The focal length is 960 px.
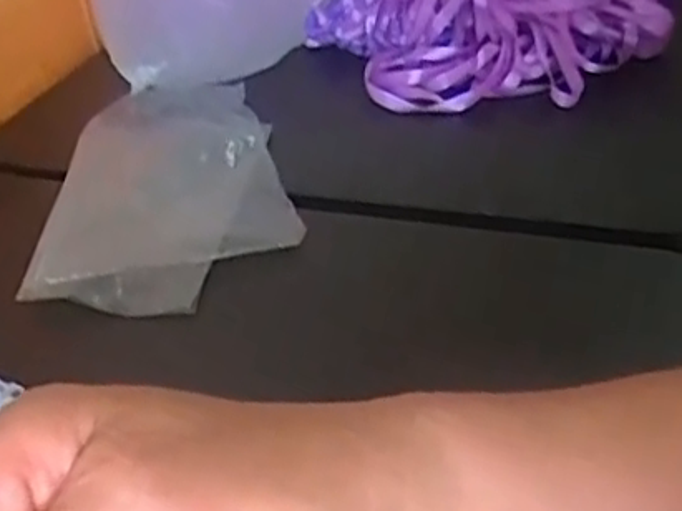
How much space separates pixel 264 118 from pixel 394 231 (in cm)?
14.9

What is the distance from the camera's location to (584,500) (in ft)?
0.876

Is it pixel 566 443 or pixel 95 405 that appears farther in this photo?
pixel 566 443

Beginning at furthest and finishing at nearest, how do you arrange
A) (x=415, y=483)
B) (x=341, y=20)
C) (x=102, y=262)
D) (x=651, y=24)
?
(x=341, y=20), (x=651, y=24), (x=102, y=262), (x=415, y=483)

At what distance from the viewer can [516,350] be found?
0.617m

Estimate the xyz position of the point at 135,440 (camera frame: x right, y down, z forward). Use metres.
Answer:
(-0.044, 0.040, 0.207)

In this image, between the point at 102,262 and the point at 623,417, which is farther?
the point at 102,262

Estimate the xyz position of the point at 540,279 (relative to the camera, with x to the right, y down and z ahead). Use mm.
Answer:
(118, 14, 561)

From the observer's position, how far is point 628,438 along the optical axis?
0.276 meters

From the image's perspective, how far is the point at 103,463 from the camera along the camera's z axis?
0.669 feet

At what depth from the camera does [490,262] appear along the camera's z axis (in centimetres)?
55.8

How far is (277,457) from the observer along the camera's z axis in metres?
0.224

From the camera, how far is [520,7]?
2.240 feet

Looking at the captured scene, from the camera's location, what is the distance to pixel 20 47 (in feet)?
2.445

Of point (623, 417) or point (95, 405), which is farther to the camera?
point (623, 417)

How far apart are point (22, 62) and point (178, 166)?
234 millimetres

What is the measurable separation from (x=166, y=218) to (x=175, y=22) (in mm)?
180

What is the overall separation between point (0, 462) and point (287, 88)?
0.516m

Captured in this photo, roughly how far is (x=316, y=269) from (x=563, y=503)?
13.97 inches

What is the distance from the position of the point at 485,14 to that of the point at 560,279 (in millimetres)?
239

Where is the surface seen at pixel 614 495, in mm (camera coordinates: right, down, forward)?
(78, 68, 270)

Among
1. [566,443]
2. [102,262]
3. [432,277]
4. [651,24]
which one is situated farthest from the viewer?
[651,24]

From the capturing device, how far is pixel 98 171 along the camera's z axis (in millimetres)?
593
